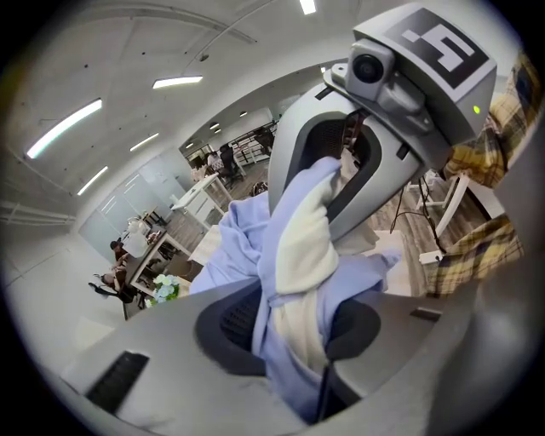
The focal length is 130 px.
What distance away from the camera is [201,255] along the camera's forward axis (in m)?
0.610

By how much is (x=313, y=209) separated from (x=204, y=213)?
1.430 m

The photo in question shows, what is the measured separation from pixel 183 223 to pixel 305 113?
401.1cm

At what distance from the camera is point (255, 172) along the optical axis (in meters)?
3.428

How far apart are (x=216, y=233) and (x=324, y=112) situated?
0.771m

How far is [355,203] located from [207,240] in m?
0.799

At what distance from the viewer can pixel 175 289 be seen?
36.9 centimetres

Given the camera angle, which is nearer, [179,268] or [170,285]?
[170,285]

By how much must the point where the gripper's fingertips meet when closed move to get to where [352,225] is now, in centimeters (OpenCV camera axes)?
(4.7, -4.4, -1.5)

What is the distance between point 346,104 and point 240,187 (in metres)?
3.246

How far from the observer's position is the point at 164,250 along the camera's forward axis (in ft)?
6.065

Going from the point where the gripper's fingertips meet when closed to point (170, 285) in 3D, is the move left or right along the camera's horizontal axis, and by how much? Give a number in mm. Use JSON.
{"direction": "left", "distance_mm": 418}

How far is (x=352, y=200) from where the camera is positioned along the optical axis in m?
0.093

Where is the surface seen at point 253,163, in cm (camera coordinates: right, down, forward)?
(-102.4, -177.1, 424.1)

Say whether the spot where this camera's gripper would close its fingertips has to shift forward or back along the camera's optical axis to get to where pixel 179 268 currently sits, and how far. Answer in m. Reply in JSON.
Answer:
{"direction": "forward", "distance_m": 0.312}

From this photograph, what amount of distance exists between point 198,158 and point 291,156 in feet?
17.519

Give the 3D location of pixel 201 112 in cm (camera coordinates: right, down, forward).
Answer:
(-259.9, -323.2, 306.2)

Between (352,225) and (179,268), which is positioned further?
(179,268)

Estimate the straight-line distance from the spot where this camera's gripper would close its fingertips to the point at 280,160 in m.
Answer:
0.099

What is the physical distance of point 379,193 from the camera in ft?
0.283

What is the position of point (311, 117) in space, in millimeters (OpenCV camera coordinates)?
(24, -82, 93)

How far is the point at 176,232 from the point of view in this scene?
9.207ft

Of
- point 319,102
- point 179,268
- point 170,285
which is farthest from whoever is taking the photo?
point 179,268

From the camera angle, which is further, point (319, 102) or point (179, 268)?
point (179, 268)

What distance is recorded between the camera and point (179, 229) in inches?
112.07

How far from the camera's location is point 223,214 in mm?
1511

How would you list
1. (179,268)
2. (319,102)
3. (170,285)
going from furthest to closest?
(179,268) > (170,285) > (319,102)
